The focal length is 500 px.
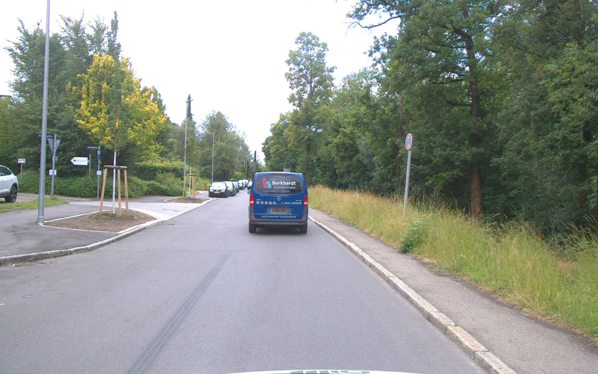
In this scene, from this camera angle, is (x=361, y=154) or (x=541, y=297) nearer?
(x=541, y=297)

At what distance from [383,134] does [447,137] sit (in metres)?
9.10

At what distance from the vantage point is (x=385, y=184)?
41974mm

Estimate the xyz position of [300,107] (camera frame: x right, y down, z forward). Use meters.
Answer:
(-0.50, -9.71, 66.86)

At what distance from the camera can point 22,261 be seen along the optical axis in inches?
410

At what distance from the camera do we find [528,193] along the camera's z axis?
73.6 feet

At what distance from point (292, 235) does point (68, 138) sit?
21.0 m

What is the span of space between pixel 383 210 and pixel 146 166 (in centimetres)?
3052

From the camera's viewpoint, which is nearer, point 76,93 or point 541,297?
point 541,297

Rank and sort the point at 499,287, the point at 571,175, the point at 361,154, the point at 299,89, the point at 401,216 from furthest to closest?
the point at 299,89, the point at 361,154, the point at 571,175, the point at 401,216, the point at 499,287

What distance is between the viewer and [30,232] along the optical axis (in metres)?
14.7

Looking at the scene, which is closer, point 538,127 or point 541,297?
point 541,297

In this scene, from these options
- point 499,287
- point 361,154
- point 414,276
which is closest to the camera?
point 499,287

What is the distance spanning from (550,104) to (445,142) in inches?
338

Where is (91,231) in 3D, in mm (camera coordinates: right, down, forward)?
(-6608, 1410, 15670)

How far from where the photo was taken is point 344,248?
43.2 feet

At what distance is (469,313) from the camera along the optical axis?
635 cm

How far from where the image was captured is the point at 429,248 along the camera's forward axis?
11.1 meters

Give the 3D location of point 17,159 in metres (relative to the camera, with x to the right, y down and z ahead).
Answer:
(-20.36, -1.63, 35.75)

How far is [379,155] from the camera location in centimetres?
3811

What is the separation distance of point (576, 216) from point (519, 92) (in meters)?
5.25

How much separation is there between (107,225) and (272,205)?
6520 mm

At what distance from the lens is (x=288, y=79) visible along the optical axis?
66.2 metres
